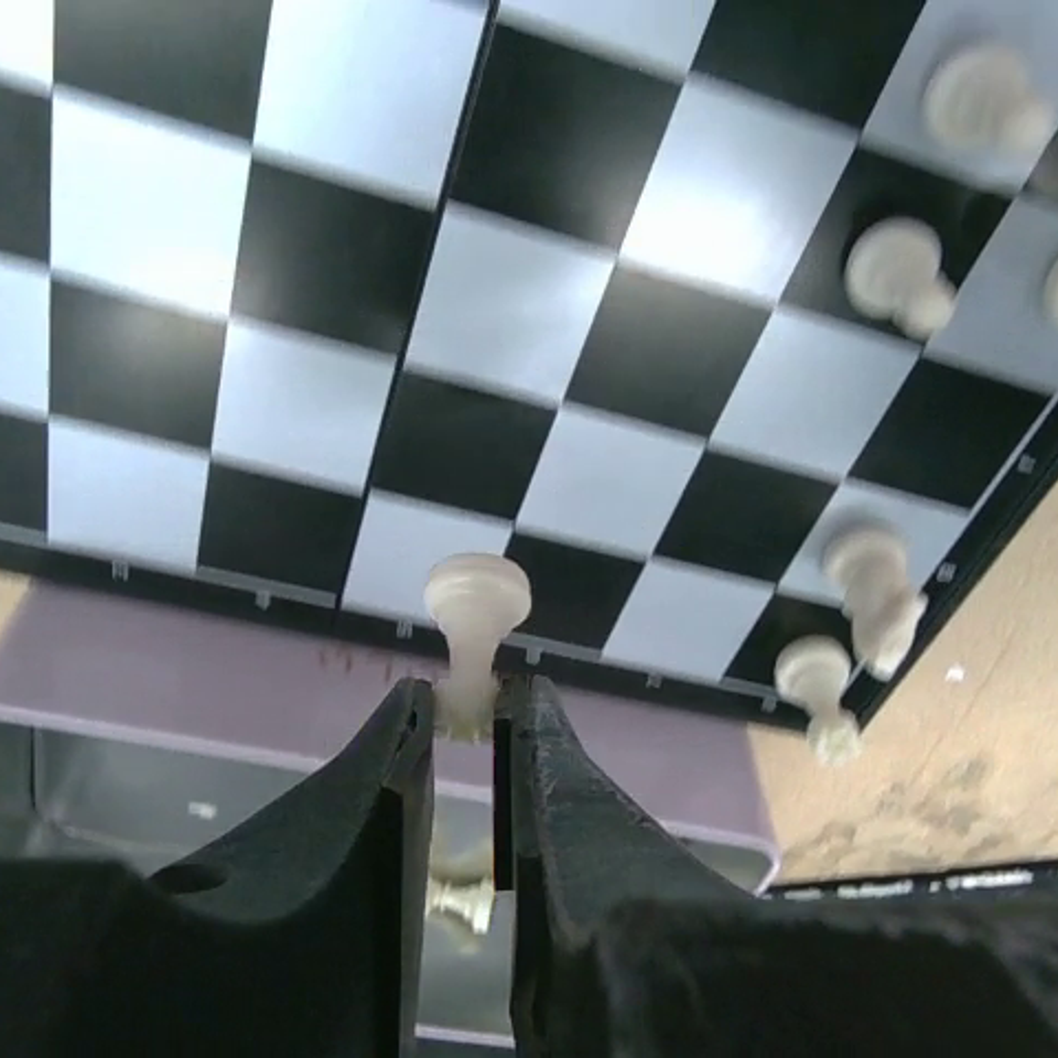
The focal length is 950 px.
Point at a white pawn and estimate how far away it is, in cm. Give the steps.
Pixel: (812, 662)
Edge pixels: (809, 637), (824, 764)
Apparent span = √((824 - 809)² + (764 - 637)²) = 128 px
Actual span ≈ 3.0 cm
Distance = focal length · actual span / apparent span = 950 · 3.0 / 128 = 22.3 cm
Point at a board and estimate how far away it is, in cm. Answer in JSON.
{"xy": [228, 303], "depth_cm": 17.2}
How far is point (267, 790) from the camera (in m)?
0.279
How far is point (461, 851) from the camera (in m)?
0.298
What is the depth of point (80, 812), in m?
0.283
